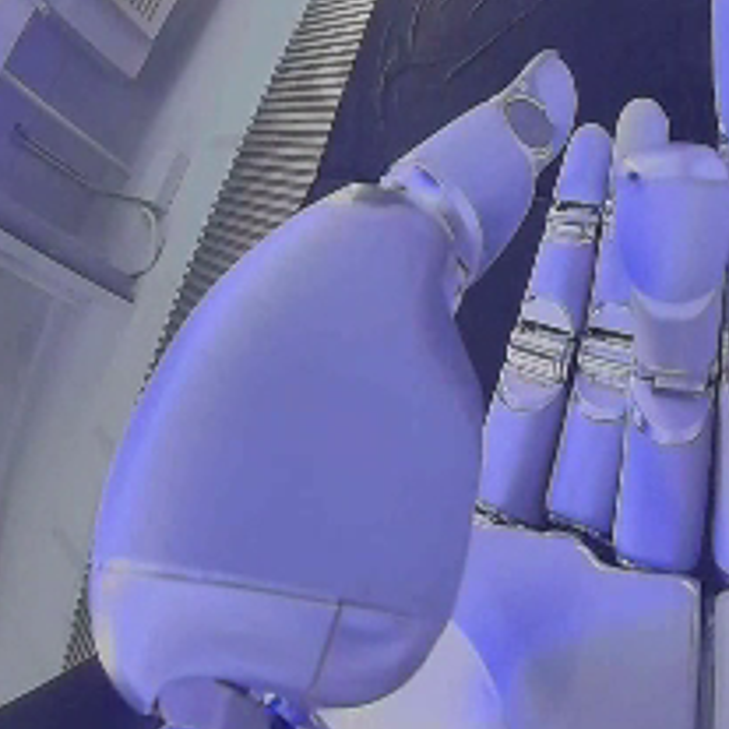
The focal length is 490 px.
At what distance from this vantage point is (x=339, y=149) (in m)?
1.083

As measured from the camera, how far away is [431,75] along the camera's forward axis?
0.963 m

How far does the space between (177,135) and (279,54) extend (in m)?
0.512

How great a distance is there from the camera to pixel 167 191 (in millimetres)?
1564

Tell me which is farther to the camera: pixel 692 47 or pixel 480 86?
pixel 480 86

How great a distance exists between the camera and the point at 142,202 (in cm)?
161.7

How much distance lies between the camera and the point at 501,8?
88.6 cm

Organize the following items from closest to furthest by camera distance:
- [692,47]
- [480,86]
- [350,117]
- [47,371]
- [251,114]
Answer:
1. [692,47]
2. [480,86]
3. [350,117]
4. [251,114]
5. [47,371]

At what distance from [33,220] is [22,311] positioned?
0.342 meters

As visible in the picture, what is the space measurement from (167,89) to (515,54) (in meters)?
1.545

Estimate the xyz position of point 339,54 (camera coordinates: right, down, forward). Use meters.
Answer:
(-0.086, -0.680, 1.201)

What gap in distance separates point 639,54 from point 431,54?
48.2 cm

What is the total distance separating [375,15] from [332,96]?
0.231 meters

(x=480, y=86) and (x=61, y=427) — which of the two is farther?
(x=61, y=427)

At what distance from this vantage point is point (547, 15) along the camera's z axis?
80.8 centimetres

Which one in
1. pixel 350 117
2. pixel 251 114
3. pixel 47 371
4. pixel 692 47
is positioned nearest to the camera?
pixel 692 47

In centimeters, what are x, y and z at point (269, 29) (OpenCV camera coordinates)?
(-37.2, -93.6, 151.5)

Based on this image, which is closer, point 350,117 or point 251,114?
point 350,117

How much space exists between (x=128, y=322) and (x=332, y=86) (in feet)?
2.858

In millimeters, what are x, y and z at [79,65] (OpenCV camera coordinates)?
(-1139, -847, 1523)

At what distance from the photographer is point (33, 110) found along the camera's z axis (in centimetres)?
147.4

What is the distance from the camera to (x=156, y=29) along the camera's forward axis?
167.3cm

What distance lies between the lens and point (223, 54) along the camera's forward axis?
165.3 cm
